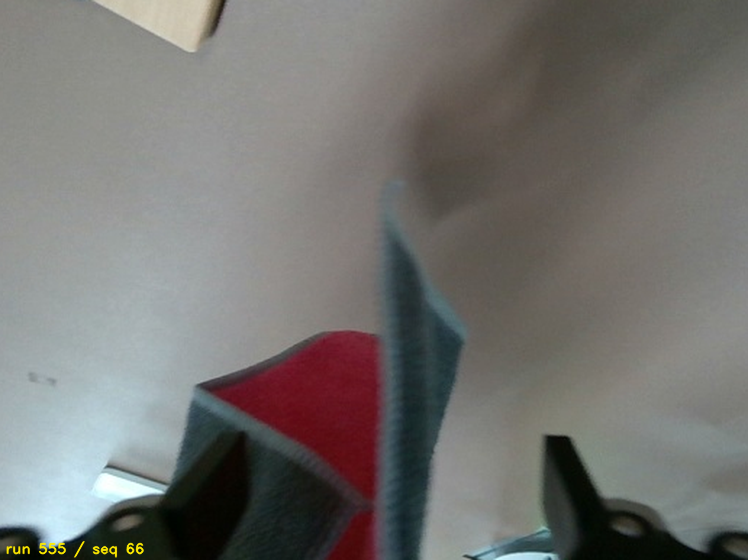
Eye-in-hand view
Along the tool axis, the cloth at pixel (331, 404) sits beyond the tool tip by 4 cm.
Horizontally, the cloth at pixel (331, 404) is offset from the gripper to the left.
